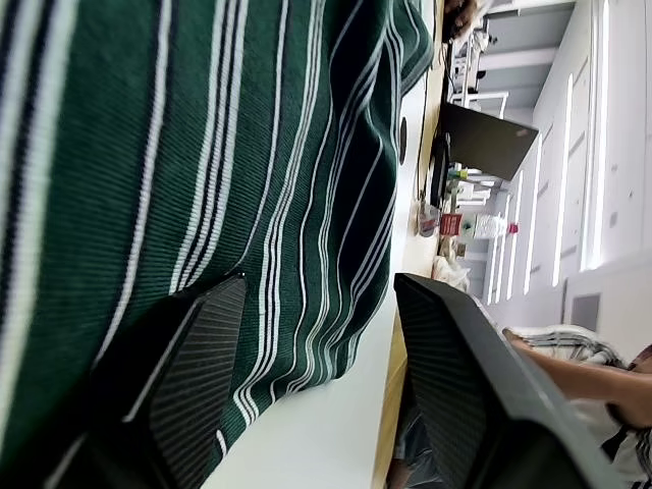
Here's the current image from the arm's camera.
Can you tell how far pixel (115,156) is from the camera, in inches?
2.5
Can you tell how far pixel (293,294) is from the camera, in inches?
5.5
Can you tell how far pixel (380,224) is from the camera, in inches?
7.2
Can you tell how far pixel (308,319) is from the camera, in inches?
6.0
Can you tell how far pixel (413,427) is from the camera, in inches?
28.2
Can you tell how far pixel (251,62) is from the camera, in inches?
3.5
